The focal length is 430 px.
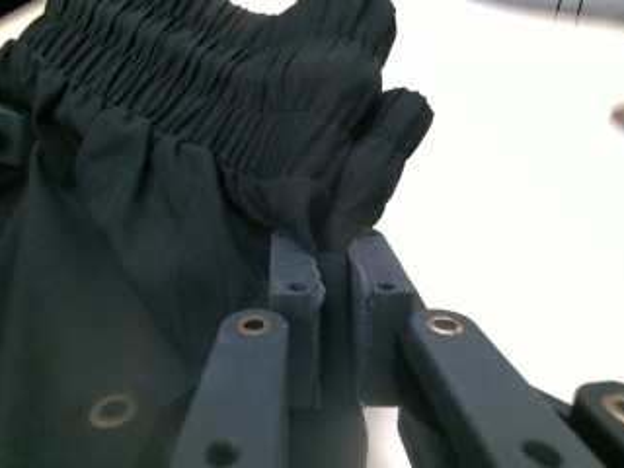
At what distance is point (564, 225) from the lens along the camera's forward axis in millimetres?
199

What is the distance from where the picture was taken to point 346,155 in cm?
11.2

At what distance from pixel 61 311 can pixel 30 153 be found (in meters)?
0.065

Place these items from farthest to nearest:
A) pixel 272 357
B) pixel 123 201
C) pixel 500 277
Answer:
pixel 500 277 > pixel 123 201 > pixel 272 357

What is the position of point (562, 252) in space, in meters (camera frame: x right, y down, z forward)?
(0.109, 0.008, 0.191)

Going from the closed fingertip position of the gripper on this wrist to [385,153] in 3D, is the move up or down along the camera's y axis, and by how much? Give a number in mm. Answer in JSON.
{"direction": "up", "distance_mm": 27}

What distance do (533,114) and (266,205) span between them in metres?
0.202

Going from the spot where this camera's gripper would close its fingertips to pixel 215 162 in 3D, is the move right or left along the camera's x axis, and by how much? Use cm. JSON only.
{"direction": "left", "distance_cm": 3.1}

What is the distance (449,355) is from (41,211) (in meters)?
0.173

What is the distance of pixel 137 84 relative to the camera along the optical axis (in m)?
0.156

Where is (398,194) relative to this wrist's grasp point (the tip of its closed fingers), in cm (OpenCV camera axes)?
(4.2, -2.7, 10.8)

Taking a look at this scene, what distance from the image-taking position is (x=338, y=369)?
0.297 feet

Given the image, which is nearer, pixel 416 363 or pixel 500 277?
pixel 416 363

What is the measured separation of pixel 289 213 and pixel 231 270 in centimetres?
2.5

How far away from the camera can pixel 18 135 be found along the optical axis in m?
0.155

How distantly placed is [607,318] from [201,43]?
186mm

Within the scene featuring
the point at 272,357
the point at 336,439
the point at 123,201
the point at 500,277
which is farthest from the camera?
the point at 500,277

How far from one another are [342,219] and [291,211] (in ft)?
0.044

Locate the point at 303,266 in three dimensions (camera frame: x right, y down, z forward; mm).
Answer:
(-2, 7, 88)

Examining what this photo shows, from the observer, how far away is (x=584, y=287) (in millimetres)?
180

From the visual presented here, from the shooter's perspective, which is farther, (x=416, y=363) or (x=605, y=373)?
(x=605, y=373)

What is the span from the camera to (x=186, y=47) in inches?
5.79

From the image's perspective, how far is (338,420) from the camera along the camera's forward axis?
8.8 cm

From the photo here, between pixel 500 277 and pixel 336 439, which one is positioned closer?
pixel 336 439

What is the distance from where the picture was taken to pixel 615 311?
0.568ft

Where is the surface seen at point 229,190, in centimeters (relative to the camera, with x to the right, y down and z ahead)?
(-2.5, -1.3, 12.5)

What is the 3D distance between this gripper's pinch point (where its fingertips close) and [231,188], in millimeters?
34
